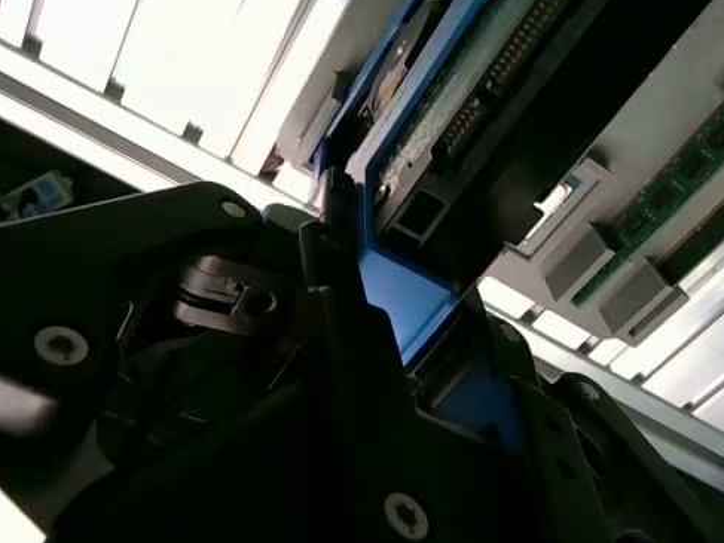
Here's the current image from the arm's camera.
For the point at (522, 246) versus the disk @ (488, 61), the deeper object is the point at (522, 246).
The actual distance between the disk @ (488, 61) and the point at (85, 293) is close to 0.09 m.
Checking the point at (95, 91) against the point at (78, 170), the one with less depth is the point at (95, 91).
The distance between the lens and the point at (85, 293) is 0.08 m.
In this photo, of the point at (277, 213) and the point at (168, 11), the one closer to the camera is the point at (277, 213).
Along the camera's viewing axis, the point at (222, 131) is 0.27 m out.
